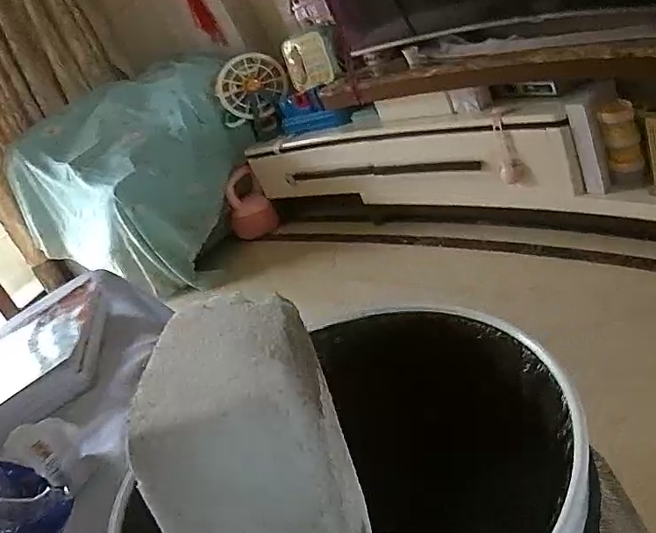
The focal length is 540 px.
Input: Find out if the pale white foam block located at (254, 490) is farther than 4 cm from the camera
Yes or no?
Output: yes
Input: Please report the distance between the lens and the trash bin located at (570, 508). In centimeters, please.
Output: 13.5
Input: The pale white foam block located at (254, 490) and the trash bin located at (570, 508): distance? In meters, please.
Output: 0.107
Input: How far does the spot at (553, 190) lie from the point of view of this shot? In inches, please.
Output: 45.7
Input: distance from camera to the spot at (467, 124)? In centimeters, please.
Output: 123.2
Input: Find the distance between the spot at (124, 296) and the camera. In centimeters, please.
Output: 57.3
